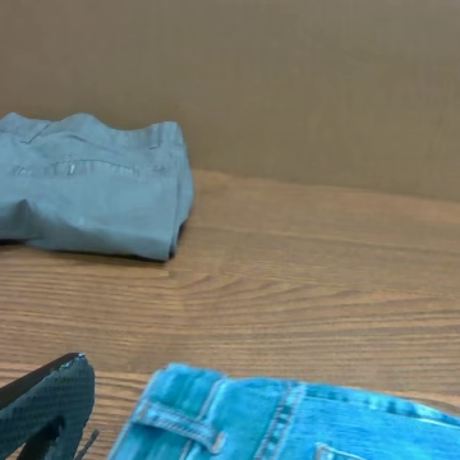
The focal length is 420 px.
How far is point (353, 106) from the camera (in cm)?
55.9
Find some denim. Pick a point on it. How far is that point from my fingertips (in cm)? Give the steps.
Where the fingertips would meet: at (289, 378), depth ≈ 9.5 cm
Denim: at (207, 415), depth ≈ 25.1 cm
Forward = object depth - fingertip depth = 25.1 - 9.5 = 15.6 cm
Right of the fingertips ≈ -5.1 cm
Down from the fingertips ≈ 7.8 cm
Straight-line distance = √(forward² + right² + down²) = √(15.6² + (-5.1)² + 7.8²) = 18.2 cm
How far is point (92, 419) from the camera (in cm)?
25.4
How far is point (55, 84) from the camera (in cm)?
53.9
